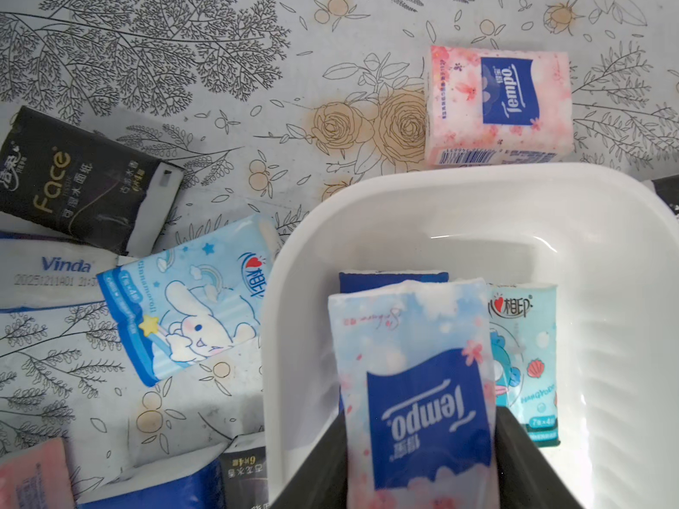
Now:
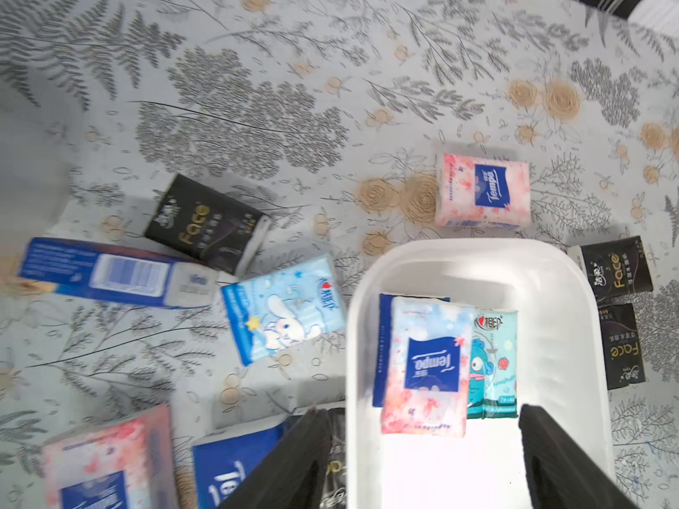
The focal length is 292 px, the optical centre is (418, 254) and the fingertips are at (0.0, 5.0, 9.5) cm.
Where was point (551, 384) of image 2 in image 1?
[608, 390]
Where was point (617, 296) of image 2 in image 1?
out of view
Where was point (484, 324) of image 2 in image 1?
[504, 309]
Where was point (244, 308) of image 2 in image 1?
[135, 304]
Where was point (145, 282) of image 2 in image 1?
out of view
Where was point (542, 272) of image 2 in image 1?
[597, 220]
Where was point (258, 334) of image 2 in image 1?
[158, 342]
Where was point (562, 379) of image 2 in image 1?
[629, 386]
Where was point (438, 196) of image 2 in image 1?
[427, 119]
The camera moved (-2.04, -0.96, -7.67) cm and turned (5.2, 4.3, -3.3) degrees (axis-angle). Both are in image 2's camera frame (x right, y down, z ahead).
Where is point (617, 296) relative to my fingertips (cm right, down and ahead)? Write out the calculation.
Match in image 1: out of view, so can't triangulate
Depth by eye ≈ 24.9 cm
Right of the camera ≈ 16.9 cm
Down from the camera ≈ 3.4 cm
Offset = (right, down, depth) - fingertips = (16.9, 3.4, 24.9) - (0.0, 5.0, 9.5) = (16.9, -1.6, 15.4) cm
Would closing now pinch that exact spot? no
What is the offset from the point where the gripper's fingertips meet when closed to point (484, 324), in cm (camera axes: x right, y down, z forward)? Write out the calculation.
Match in image 1: (504, 309)
Lens distortion: small, but non-square pixels can throw off triangulation
Depth by eye ≈ 21.2 cm
Right of the camera ≈ 4.8 cm
Down from the camera ≈ 4.7 cm
Offset = (right, down, depth) - fingertips = (4.8, 4.7, 21.2) - (0.0, 5.0, 9.5) = (4.8, -0.3, 11.7) cm
Would closing now pinch that exact spot? no
